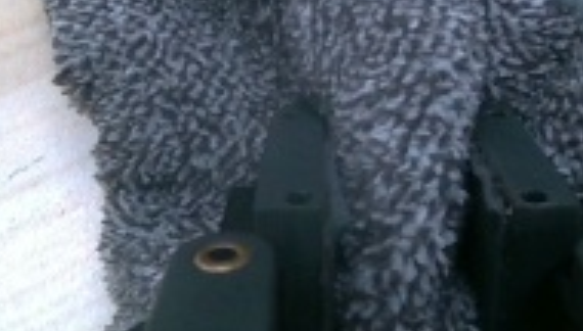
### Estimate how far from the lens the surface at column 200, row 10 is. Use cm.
10.3 centimetres

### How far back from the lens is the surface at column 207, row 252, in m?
0.070 metres

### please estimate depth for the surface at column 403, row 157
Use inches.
3.0 inches

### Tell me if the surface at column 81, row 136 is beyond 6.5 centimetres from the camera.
yes

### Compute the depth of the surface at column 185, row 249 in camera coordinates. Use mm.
70 millimetres

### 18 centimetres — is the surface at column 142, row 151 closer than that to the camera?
yes

